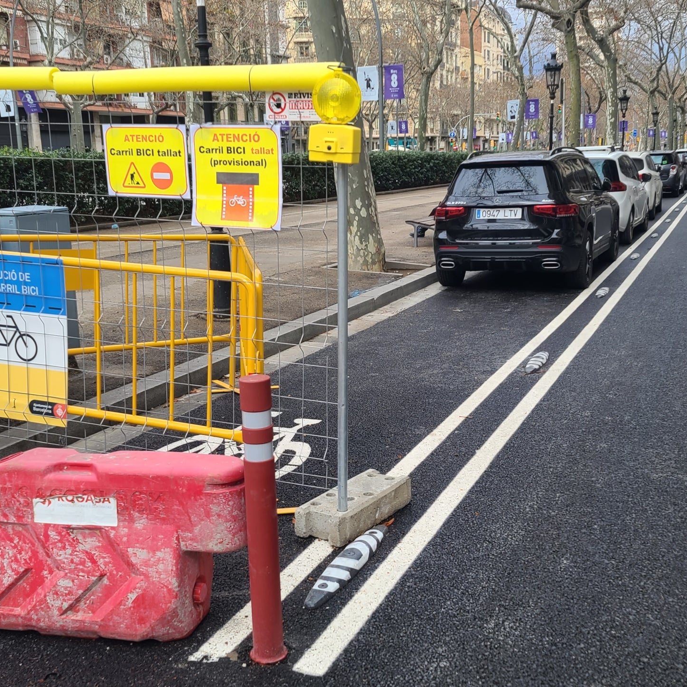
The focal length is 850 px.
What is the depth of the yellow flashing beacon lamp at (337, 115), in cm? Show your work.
Edges: (338, 67), (334, 162)
Physical size ≈ 37.4 cm
Apparent size = √((338 - 334)² + (162 - 67)²) = 95 px
Distance from the camera = focal length × physical size / apparent size = 850 × 37.4 / 95 = 334.6 cm
